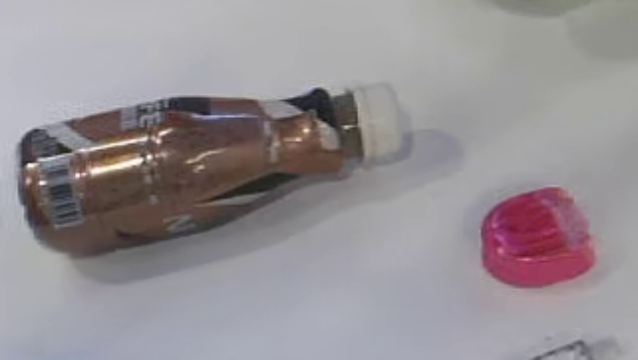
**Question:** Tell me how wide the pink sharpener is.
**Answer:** 4.0 cm

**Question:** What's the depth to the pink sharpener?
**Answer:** 38.1 cm

